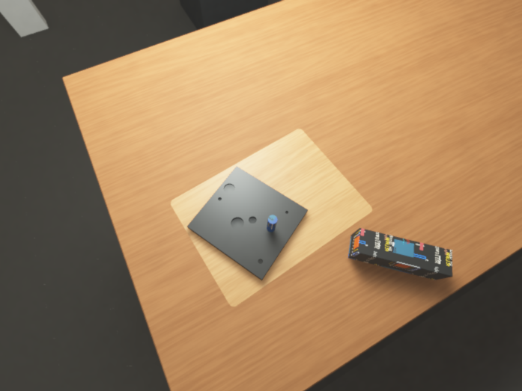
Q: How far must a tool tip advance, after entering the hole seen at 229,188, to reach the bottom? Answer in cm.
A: 0.4 cm
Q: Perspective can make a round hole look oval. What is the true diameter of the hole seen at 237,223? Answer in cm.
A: 2.2 cm
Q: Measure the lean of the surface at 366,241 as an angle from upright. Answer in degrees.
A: 90 deg
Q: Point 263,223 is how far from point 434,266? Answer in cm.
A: 26.1 cm
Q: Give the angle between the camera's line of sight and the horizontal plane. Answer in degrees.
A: 66 deg
